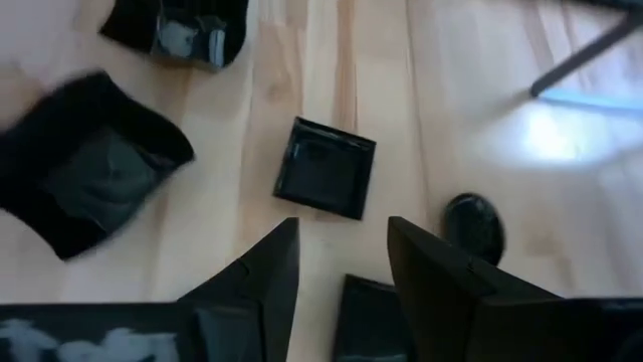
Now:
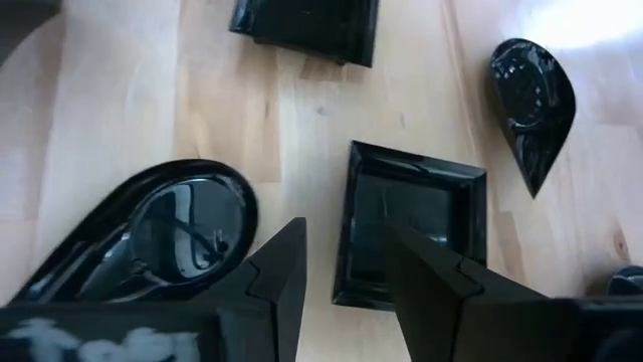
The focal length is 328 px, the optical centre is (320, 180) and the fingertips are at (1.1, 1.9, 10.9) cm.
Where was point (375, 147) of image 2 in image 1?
[363, 279]
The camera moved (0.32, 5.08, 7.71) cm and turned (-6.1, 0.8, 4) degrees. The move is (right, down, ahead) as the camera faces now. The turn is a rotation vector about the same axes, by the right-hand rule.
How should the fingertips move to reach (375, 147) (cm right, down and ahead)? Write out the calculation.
Same point in image 1: (363, 279)
Lens distortion: small
Without the rotation = (363, 279) rotated by (6.1, -0.8, -4) degrees = (363, 239)
Parallax in y = 239 − 147 = 92 px
Pixels from centre = 239 − 180 = 59 px
Depth = (focal length × move down − pixels from centre × move ahead) / parallax = (328 × 5.08 − 59 × 7.71) / 92 = (1666.24 − 454.89) / 92 = 1211.35 / 92 = 13.2 cm
Right of the camera = (x − centre x) × depth / focal length = (375 − 320) × 13.2 / 328 = 2.2 cm
Down from the camera = (y − centre y) × depth / focal length = (147 − 180) × 13.2 / 328 = -1.3 cm
From the fingertips = (right, down, depth) − fingertips = (2.2, -1.3, 13.2) − (1.1, 1.9, 10.9) = (1.1, -3.2, 2.3) cm
Is that point where the fingertips would close? no
